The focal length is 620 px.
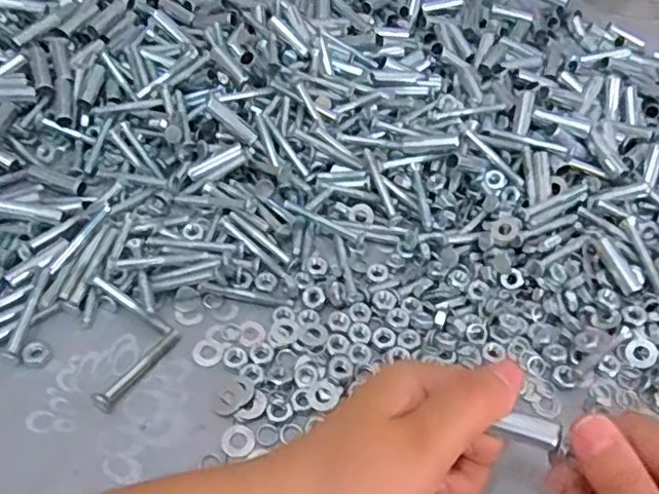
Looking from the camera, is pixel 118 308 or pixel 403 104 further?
pixel 403 104

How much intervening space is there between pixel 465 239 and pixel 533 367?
88mm

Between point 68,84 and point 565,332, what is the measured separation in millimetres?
374

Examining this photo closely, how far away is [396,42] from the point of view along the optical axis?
1.683ft

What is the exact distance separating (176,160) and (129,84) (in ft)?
0.259

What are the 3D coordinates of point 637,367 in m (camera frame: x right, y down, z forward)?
(0.178, 0.069, 0.356)

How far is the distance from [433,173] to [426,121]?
0.157 ft

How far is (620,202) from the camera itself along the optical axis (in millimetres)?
407

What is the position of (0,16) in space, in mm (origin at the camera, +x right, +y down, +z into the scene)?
(-258, -181, 484)

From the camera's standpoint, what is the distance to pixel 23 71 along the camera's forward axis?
1.447 ft

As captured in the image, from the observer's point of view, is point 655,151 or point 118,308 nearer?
point 118,308

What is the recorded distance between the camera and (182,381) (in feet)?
1.076

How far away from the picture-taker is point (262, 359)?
0.336m

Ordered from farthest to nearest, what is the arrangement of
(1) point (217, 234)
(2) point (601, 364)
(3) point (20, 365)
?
(1) point (217, 234) → (2) point (601, 364) → (3) point (20, 365)

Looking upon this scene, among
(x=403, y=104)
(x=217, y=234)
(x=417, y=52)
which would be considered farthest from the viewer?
(x=417, y=52)

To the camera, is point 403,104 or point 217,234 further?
point 403,104

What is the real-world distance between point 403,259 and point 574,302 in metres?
0.107

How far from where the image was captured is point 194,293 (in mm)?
358

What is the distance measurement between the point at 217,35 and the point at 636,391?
37.2cm

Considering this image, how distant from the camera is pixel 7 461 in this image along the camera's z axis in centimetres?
29.1

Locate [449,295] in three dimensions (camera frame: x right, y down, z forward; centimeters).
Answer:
(7.2, 2.9, 36.9)

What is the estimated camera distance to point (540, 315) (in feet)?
1.210

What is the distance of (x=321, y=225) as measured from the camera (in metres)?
0.402
